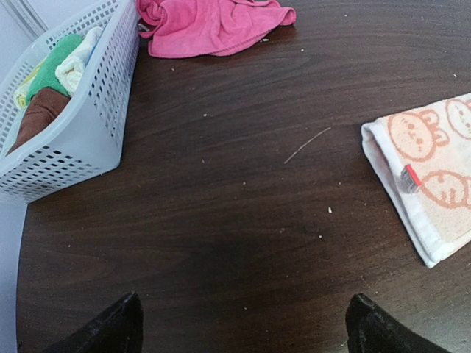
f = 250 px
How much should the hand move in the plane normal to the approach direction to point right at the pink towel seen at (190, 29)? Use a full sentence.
To center the pink towel seen at (190, 29) on the tool axis, the gripper moves 8.2 cm left and 16.9 cm up.
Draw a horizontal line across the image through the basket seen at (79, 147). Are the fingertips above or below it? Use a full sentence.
The fingertips appear below the basket seen at (79, 147) in the image.
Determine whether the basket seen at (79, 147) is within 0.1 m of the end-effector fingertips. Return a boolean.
false
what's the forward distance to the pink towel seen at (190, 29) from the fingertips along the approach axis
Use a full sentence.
The axial distance from the jaws to the pink towel seen at (190, 29) is 32.3 cm.
